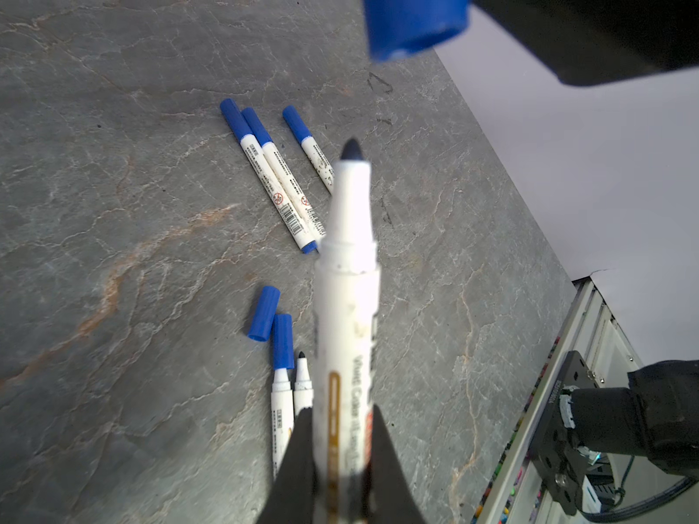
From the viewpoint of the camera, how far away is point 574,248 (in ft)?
1.900

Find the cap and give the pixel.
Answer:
[415,27]

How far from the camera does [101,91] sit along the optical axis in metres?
0.193

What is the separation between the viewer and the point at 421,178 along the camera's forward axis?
1.250 ft

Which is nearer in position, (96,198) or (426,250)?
(96,198)

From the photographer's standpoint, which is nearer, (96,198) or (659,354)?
(96,198)

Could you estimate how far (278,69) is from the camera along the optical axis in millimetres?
301

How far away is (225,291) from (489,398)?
276 mm

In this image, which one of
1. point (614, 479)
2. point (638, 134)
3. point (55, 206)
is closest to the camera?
point (55, 206)

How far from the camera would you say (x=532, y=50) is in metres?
0.064

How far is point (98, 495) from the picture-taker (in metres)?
0.133

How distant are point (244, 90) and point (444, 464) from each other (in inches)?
13.93

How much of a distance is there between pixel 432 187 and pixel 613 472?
40.1 cm

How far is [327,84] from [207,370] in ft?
1.011

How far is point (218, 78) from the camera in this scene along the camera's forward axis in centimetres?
25.3

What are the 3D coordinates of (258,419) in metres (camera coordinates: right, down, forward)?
(-0.057, 0.092, 0.183)

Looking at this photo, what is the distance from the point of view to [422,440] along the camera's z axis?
247 millimetres

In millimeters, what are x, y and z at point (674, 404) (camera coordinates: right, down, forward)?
(292, 120, 285)
